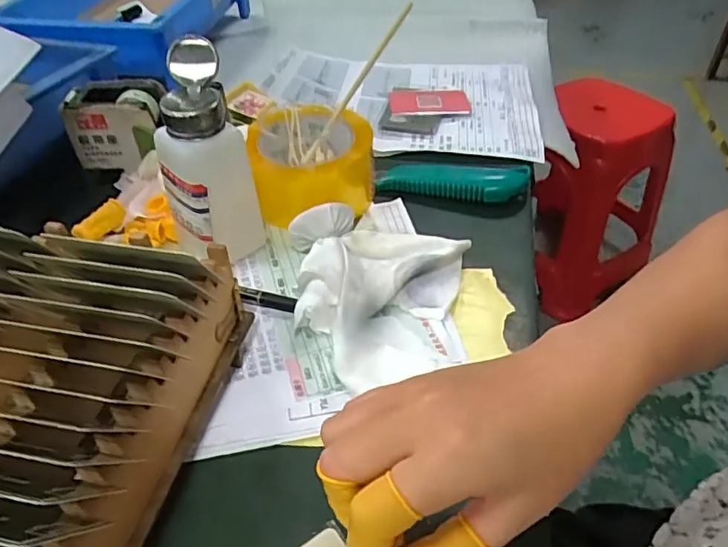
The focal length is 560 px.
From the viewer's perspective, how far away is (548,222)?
1463mm

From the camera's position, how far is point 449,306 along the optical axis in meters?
0.391

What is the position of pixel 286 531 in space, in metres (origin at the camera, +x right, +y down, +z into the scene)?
(-0.040, 0.133, 0.290)

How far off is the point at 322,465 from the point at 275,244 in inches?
9.58

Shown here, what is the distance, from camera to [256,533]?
0.950 ft

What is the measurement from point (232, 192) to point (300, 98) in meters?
0.211

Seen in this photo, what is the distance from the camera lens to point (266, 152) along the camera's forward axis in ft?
1.628

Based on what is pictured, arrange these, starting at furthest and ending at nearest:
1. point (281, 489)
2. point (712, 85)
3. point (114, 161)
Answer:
point (712, 85), point (114, 161), point (281, 489)

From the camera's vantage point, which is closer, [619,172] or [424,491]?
[424,491]

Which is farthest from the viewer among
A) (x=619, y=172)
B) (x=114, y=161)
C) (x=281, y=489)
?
(x=619, y=172)

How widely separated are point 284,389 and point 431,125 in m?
0.334

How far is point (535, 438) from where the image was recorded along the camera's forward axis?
23.0 cm

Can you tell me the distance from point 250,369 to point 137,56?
0.400 meters

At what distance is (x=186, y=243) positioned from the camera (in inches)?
17.69

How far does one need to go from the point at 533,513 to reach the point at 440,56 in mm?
695

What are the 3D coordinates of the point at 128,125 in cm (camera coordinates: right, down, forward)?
(-19.8, -12.4, 47.6)

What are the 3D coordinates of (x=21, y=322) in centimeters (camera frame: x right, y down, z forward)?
(-19.8, 2.8, 32.6)

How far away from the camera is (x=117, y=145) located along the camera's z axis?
0.488 metres

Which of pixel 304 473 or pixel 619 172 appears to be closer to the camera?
pixel 304 473

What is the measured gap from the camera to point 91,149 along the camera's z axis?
1.613ft

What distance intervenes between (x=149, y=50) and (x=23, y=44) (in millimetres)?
187

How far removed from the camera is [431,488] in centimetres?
21.5

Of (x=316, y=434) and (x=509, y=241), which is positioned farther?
(x=509, y=241)
